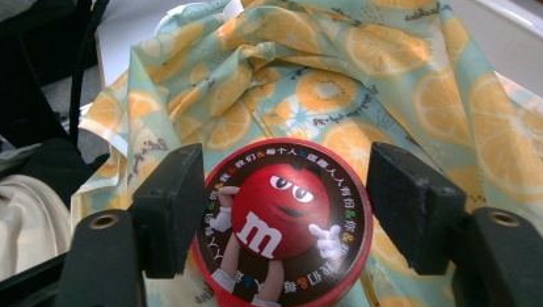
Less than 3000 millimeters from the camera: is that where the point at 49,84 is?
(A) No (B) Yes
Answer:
B
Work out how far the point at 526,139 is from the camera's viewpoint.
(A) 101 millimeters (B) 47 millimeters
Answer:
A
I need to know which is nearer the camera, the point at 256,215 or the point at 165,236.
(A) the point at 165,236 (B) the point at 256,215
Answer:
A
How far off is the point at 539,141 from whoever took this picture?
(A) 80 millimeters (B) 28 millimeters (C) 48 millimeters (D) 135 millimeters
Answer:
D
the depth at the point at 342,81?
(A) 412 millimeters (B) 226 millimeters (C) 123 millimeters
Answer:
B
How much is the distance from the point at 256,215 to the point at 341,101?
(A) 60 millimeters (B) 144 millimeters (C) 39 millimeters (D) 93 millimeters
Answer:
B
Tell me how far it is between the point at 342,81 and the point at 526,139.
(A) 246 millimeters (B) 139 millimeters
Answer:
B
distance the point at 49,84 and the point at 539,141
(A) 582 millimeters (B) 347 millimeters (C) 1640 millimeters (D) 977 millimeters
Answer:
C
